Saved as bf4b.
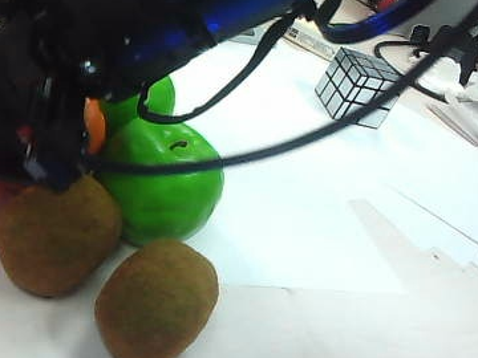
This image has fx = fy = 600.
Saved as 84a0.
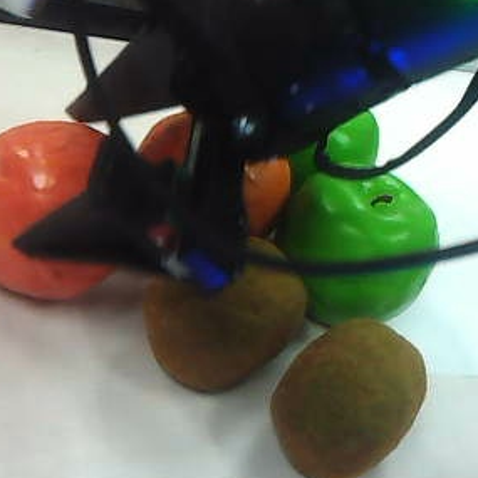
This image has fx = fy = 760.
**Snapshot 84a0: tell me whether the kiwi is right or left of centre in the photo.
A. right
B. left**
A

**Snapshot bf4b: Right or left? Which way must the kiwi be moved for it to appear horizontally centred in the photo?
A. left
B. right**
B

